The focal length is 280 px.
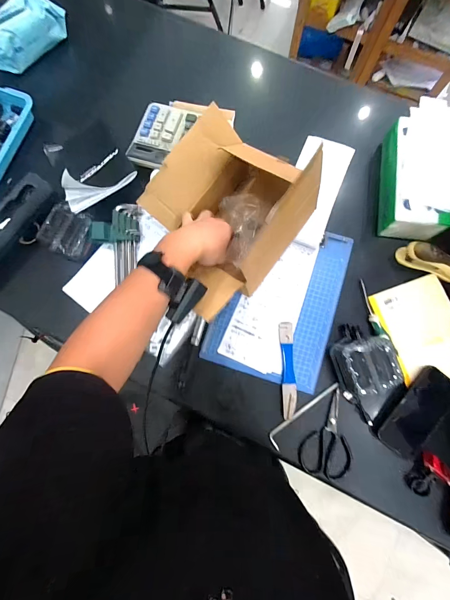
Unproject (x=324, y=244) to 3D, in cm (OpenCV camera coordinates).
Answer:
(20.0, -11.0, 56.7)

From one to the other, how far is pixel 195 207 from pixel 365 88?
1749 millimetres

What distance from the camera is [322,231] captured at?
1.837ft

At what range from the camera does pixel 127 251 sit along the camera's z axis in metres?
0.55

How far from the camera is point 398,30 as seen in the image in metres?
1.38

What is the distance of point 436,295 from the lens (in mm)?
553

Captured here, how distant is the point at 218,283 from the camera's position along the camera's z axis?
44.8 centimetres

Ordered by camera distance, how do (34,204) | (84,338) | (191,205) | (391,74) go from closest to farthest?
(84,338) → (191,205) → (34,204) → (391,74)

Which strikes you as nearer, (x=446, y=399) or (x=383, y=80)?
(x=446, y=399)

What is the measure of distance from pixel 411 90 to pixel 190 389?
1.96m

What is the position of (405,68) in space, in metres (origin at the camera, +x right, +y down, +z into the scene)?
(0.936, -1.205, 1.475)

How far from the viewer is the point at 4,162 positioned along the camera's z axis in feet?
1.95

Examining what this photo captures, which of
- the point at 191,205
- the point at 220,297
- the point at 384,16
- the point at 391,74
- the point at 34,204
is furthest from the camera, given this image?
the point at 391,74

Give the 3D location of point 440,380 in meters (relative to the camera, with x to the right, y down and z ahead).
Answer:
(0.387, 0.145, 0.510)

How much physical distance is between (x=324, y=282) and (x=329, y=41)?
1.70 m

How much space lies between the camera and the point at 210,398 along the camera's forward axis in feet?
1.76

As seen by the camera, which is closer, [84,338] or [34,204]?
[84,338]

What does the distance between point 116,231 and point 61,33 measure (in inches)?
20.92

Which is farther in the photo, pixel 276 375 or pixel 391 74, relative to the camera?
pixel 391 74

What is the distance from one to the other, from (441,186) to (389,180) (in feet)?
0.28

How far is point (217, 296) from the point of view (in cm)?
44.3

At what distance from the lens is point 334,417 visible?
20.42 inches

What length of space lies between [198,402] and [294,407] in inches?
7.02
